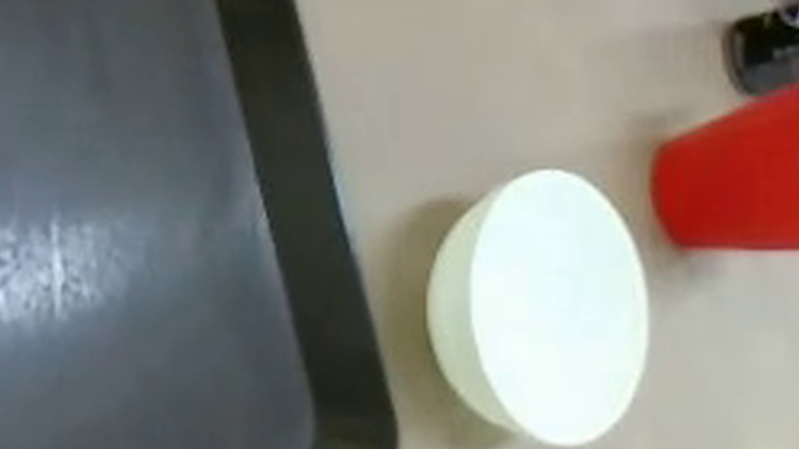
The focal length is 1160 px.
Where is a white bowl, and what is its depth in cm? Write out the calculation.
Pixel: (534, 309)
Edges: (507, 183), (572, 444)
Apparent size = sqrt((572 - 507)**2 + (444 - 183)**2) = 269 px
Real size ~ 10.9 cm
Depth = focal length * real size / apparent size = 1160 * 10.9 / 269 = 47.0 cm
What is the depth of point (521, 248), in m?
0.460
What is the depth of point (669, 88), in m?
0.634
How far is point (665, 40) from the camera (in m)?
0.638
